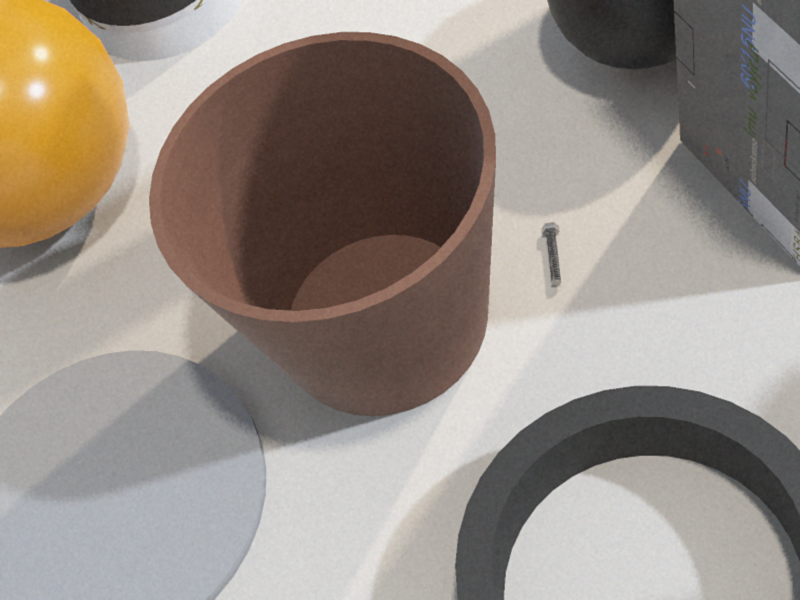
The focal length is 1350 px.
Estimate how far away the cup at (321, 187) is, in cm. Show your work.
True size ≈ 10.0 cm
Opposite edges: (311, 395), (330, 33)
Apparent size = √((330 - 311)² + (395 - 33)²) = 362 px
Distance = focal length · true size / apparent size = 1350 · 10.0 / 362 = 37.3 cm
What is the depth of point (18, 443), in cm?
40.5
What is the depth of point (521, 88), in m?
0.441
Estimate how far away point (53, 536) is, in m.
0.386
